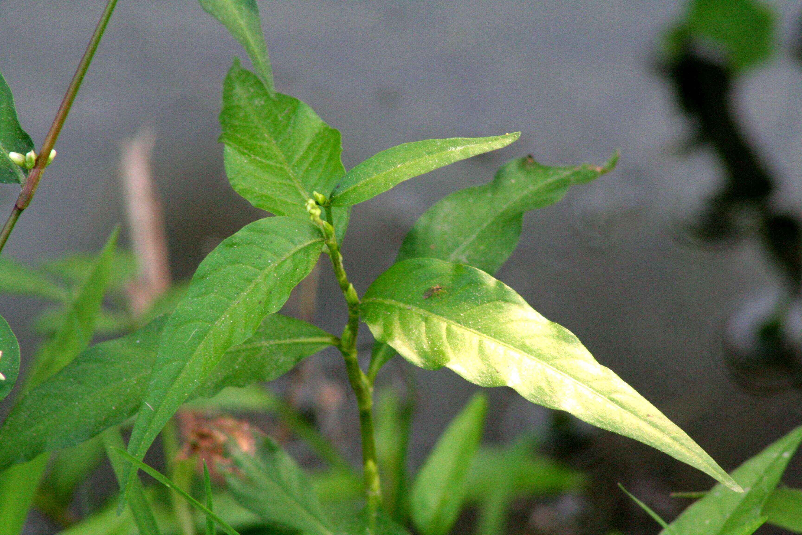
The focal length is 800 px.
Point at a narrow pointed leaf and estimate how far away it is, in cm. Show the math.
Pixel: (510, 351)
Opposite edges: (375, 281), (735, 483)
Size in the image = √((735 - 375)² + (483 - 281)²) = 413 px
Real size ≈ 7.6 cm
Depth = focal length · real size / size in the image = 800 · 7.6 / 413 = 14.7 cm
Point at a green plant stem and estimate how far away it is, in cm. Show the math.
Pixel: (354, 368)
Opposite edges: (327, 207), (378, 508)
Size in the image = √((378 - 327)² + (508 - 207)²) = 305 px
Real size ≈ 6.8 cm
Depth = focal length · real size / size in the image = 800 · 6.8 / 305 = 17.8 cm
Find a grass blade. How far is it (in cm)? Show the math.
Pixel: (645, 508)
Opposite edges: (618, 484), (667, 528)
Size in the image = √((667 - 618)² + (528 - 484)²) = 66 px
Real size ≈ 1.4 cm
Depth = focal length · real size / size in the image = 800 · 1.4 / 66 = 17.0 cm
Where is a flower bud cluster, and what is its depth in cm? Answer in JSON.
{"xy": [29, 159], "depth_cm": 16.3}
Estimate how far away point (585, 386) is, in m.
0.141
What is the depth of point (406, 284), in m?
0.158
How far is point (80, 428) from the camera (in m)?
0.161
